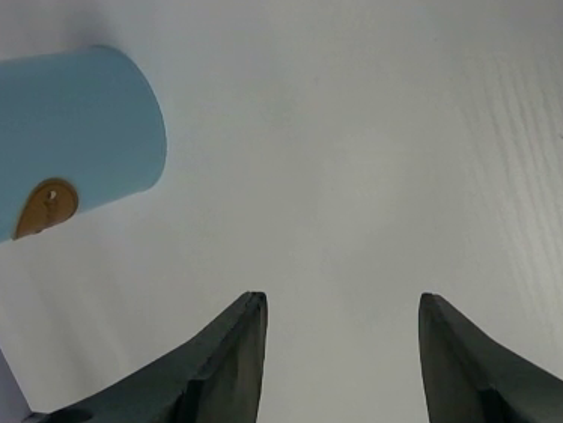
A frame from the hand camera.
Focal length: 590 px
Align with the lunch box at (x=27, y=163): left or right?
left

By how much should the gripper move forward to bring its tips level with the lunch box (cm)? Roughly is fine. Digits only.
15

